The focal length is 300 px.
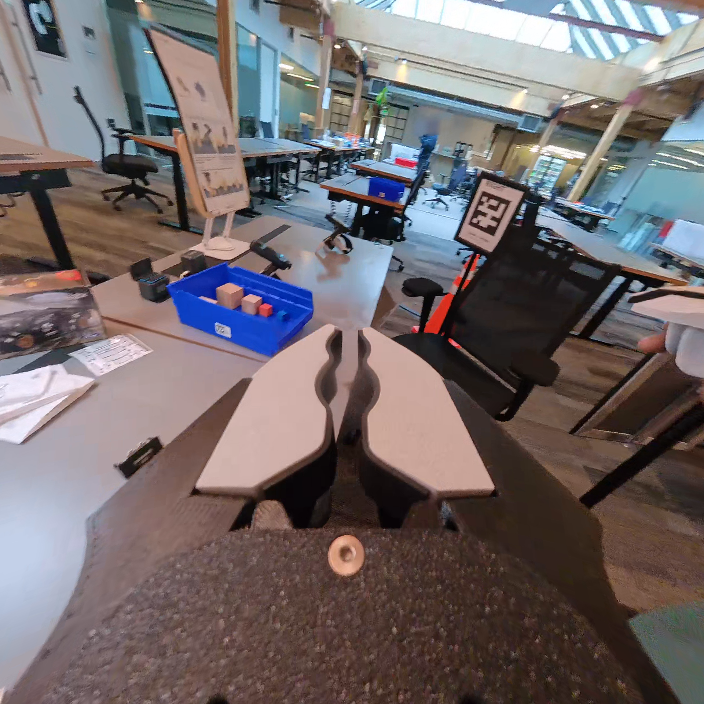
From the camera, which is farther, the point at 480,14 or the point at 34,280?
the point at 480,14

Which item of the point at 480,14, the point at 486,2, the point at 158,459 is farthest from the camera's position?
the point at 480,14

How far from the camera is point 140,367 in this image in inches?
24.32

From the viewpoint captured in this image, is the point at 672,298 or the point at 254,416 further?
the point at 672,298

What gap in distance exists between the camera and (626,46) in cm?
496.6

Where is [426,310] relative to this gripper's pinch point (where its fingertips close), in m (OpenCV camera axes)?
(0.352, -0.183, 1.238)

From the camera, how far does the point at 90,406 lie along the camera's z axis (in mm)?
525

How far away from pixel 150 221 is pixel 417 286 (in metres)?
3.29

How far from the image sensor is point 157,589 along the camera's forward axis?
1.76 inches

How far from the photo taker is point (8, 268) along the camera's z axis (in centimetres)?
200.7

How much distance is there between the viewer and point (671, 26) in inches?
177.61

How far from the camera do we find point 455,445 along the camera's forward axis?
73 millimetres

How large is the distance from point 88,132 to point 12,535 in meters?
6.45

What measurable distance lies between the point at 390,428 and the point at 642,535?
1.99 metres

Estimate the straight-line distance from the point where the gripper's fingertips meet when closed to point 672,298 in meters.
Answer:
0.26

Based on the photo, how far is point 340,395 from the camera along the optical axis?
0.66 meters

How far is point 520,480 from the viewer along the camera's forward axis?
6.5 cm

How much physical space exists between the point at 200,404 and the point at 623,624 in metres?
0.63

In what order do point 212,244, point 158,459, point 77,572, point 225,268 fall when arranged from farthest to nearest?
1. point 212,244
2. point 225,268
3. point 77,572
4. point 158,459

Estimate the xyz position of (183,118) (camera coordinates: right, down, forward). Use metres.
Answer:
(-0.491, -0.682, 0.861)

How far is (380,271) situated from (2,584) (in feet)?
4.26

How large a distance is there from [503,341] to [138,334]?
1.28 metres

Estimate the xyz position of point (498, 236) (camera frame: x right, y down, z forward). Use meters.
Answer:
(0.665, -0.524, 1.338)

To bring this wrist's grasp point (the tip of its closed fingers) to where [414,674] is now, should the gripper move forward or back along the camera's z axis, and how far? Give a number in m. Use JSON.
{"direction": "back", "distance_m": 0.106}

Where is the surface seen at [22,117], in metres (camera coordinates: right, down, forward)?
(-4.104, -2.918, 3.676)

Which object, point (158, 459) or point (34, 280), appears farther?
point (34, 280)

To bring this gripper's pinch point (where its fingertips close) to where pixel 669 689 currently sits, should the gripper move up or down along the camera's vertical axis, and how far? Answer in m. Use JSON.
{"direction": "down", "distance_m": 0.056}
